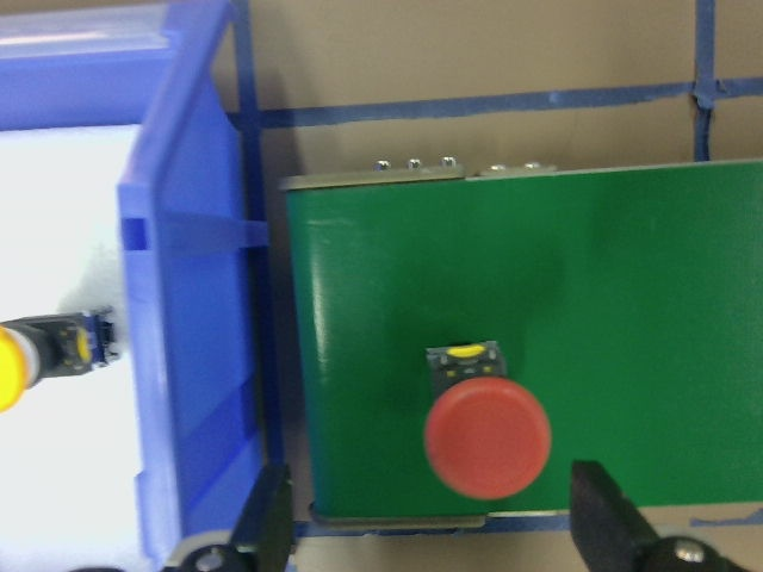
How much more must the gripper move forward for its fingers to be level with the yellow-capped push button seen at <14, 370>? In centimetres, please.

Approximately 7.4 cm.

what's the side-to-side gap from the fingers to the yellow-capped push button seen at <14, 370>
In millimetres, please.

Probably 169 mm left.

